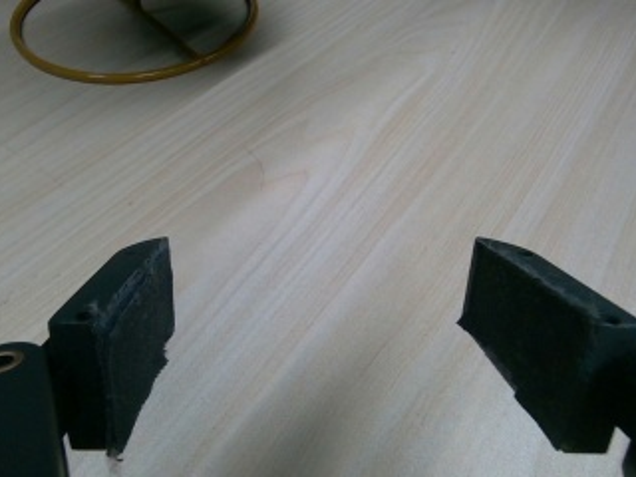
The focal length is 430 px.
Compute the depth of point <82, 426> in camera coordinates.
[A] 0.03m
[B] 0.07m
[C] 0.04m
B
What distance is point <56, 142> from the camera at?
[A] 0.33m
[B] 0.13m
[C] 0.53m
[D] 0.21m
D
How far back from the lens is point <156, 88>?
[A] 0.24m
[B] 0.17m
A
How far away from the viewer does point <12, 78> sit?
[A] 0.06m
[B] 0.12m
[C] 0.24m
C
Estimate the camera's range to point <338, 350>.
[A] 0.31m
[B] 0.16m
B
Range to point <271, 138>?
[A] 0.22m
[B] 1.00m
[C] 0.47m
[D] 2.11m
A
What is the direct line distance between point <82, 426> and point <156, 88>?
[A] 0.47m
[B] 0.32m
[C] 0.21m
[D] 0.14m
C
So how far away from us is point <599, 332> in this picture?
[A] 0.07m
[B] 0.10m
A
